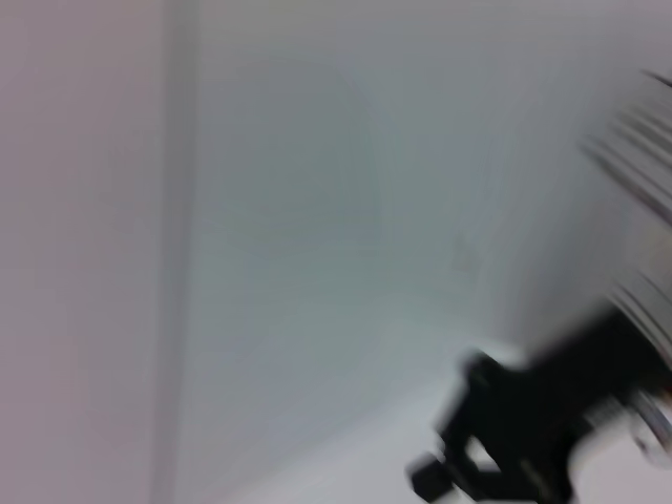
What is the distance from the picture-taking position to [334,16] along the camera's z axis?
327 millimetres

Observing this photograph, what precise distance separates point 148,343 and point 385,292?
0.177 metres

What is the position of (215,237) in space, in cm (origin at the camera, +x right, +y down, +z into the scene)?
(-5.9, -0.9, 33.3)

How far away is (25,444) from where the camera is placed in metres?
0.313

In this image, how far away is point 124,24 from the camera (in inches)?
10.32

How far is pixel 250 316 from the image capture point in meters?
0.371

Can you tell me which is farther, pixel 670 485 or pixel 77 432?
pixel 670 485

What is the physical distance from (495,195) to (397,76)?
0.514 feet

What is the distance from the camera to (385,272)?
438 millimetres

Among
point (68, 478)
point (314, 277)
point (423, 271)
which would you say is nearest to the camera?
point (68, 478)

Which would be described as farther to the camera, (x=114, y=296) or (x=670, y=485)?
(x=670, y=485)

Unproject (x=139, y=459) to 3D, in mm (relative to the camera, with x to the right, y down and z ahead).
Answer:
(-106, 114, 359)

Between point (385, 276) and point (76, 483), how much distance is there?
0.740ft

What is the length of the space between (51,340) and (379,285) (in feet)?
0.709

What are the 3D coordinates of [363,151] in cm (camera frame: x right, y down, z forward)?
(2.0, -6.1, 37.8)

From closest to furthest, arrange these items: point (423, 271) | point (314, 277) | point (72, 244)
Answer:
point (72, 244), point (314, 277), point (423, 271)

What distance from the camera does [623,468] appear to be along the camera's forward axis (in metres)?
0.502

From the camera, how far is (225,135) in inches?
12.28

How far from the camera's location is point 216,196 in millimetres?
323

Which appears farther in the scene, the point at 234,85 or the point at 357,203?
the point at 357,203

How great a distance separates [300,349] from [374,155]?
0.131 m

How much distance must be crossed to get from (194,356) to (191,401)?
30mm

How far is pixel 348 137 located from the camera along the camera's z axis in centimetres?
36.5
